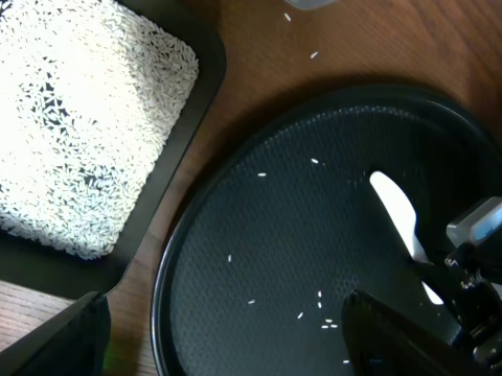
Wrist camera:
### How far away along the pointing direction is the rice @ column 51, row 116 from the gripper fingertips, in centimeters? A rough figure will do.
~14 cm.

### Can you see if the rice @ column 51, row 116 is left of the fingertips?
Yes.

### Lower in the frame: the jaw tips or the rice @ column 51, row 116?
The jaw tips.

